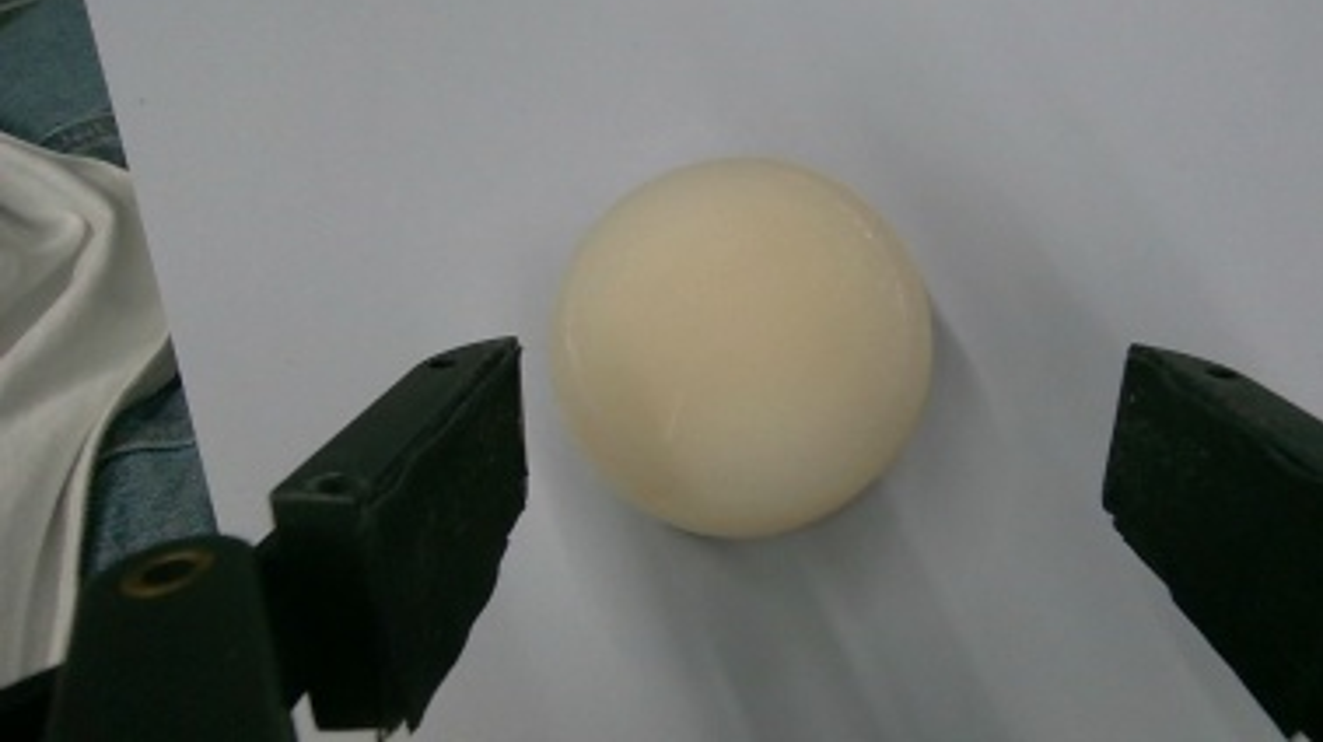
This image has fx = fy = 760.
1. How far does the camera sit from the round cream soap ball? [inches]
Around 4.6 inches.
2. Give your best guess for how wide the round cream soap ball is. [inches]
Around 2.4 inches.
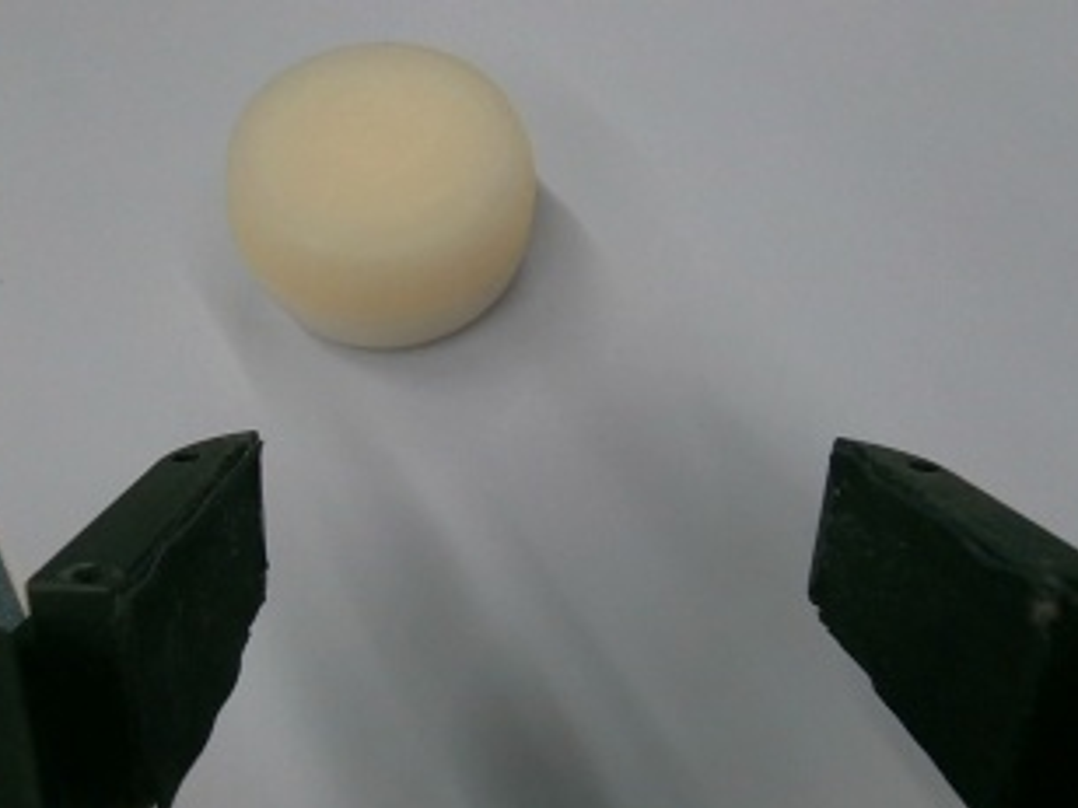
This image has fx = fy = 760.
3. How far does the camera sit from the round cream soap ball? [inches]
Around 5.8 inches.
